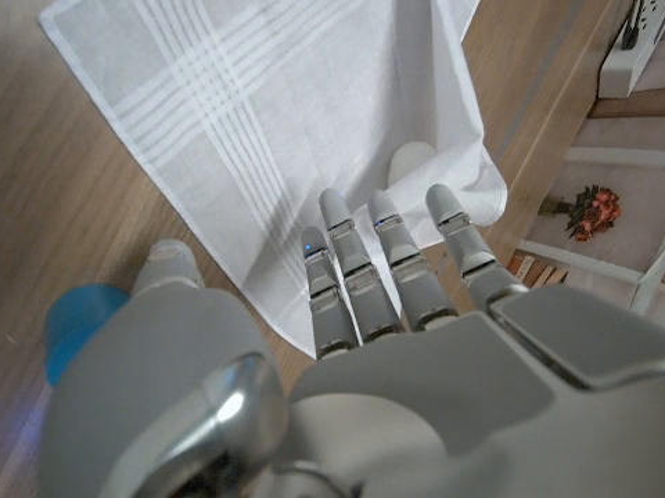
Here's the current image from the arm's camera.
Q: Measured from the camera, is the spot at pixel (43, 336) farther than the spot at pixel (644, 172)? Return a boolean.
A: false
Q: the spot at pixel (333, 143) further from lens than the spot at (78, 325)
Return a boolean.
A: true
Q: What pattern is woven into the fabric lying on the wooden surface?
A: Crossing stripes
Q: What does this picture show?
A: A grey robotic hand reaches over a white striped cloth on a wooden surface, with a blue object at the left and reddish flowers in the background.
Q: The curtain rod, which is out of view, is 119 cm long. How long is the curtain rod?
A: The curtain rod is 119 cm long.
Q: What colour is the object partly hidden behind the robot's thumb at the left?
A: The object behind the thumb is blue.
